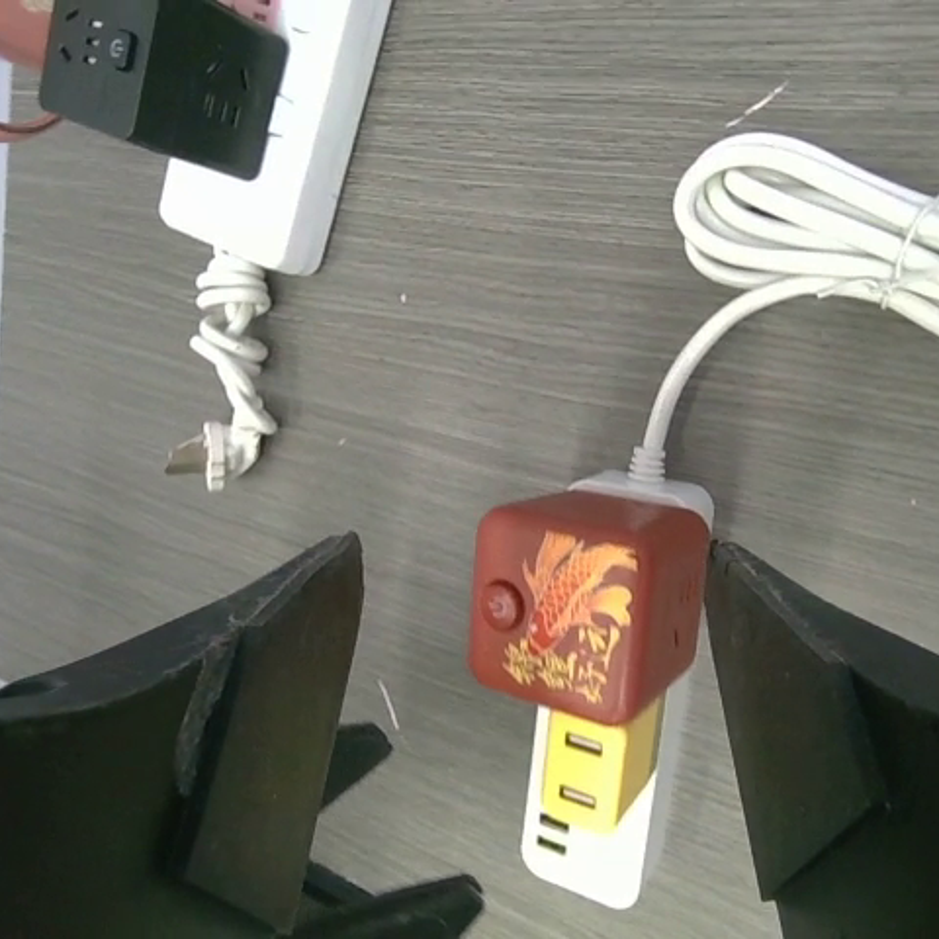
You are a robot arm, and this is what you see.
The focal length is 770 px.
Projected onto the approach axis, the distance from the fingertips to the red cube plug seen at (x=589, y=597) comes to 2.6 centimeters.
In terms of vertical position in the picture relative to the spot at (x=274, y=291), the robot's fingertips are further down.
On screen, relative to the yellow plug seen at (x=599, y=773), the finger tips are higher.
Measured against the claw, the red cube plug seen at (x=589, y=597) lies right.
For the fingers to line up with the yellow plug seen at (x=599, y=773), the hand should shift 2.0 centimeters right.
